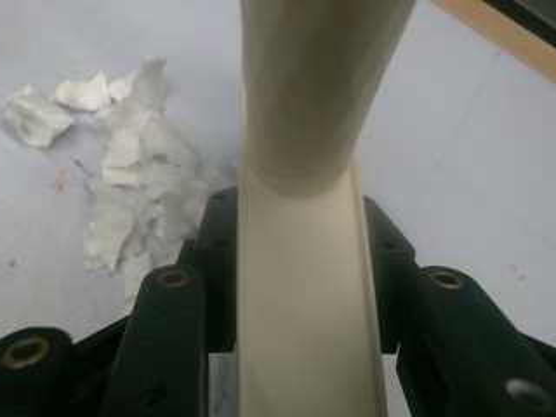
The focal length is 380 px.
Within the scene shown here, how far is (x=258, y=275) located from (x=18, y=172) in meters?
0.13

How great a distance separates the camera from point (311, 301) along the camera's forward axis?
7.6cm

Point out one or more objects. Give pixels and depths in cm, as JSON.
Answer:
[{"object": "cream brush", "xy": [304, 261], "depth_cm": 8.1}]

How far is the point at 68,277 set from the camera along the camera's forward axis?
140 mm

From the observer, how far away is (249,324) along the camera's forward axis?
74mm

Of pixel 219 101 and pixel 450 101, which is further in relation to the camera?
pixel 450 101

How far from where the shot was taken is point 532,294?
7.98 inches

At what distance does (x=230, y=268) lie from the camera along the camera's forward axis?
0.266ft

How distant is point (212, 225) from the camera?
9.0 cm

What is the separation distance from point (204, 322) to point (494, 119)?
0.27m

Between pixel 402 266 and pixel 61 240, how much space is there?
0.426 ft

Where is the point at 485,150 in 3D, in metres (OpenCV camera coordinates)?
(0.130, -0.037, 0.245)

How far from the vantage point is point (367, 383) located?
69 millimetres

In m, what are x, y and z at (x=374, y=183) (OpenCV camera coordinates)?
(0.051, -0.013, 0.205)

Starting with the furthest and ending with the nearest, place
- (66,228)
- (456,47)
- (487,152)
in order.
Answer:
(456,47) → (487,152) → (66,228)

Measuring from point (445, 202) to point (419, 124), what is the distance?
5.4 cm

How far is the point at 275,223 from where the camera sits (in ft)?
0.28

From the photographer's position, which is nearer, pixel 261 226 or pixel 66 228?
pixel 261 226
